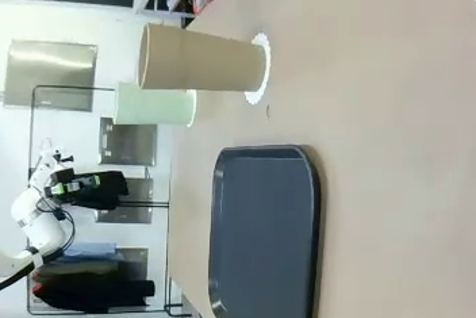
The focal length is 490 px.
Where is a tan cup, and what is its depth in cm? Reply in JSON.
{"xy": [180, 60], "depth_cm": 57.6}
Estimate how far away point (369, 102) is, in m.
0.40
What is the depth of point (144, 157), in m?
4.38
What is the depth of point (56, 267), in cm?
396.5
